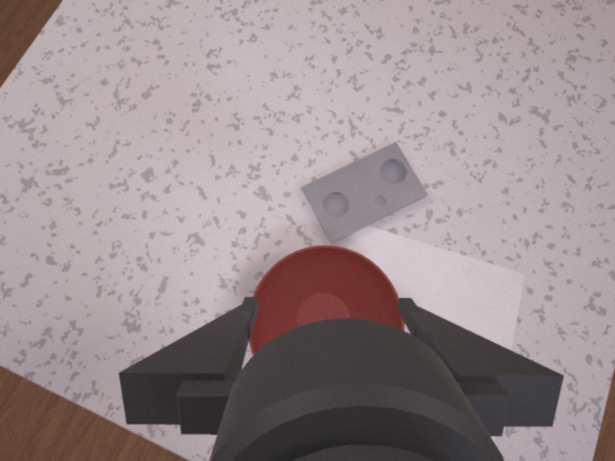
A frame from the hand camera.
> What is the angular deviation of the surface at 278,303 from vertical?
about 48 degrees
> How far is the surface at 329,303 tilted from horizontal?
about 0 degrees
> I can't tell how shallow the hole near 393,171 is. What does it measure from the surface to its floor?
about 0.9 cm
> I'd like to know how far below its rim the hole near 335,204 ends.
about 0.6 cm
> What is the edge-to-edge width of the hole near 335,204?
about 2.9 cm
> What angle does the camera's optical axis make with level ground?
about 78 degrees
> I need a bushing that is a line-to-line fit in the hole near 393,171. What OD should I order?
about 3.1 cm
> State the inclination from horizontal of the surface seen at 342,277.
about 42 degrees
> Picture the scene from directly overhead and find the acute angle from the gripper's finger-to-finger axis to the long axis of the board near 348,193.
about 27 degrees
